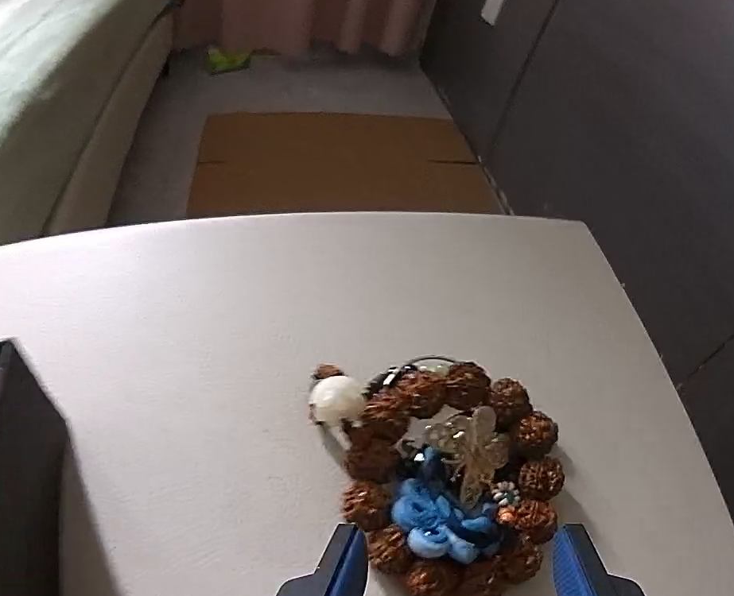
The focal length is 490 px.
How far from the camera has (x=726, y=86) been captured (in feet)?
1.528

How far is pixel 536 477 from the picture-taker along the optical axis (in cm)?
16.1

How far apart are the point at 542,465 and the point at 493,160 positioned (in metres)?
1.017

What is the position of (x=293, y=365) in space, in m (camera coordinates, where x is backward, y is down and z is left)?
(-0.202, 0.027, 0.031)

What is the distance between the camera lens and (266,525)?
0.157m

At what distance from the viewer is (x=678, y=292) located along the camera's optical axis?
568mm

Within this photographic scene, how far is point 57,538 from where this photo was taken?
0.453ft

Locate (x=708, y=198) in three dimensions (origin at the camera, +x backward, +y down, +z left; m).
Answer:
(-0.515, -0.154, -0.423)

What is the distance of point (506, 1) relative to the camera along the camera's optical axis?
98.7 cm

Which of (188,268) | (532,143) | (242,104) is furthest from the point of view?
(242,104)

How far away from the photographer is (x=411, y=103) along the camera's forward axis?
131.4 cm

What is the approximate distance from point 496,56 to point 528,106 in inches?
8.49

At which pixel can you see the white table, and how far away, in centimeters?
[215,334], 20.7 centimeters

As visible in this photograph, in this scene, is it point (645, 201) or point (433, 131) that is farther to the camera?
point (433, 131)

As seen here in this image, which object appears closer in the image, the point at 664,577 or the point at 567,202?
the point at 664,577

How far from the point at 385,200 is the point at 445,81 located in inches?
22.93

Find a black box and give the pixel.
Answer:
(25, 509)

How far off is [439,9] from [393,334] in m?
1.491

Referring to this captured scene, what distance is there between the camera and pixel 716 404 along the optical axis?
1.616 feet
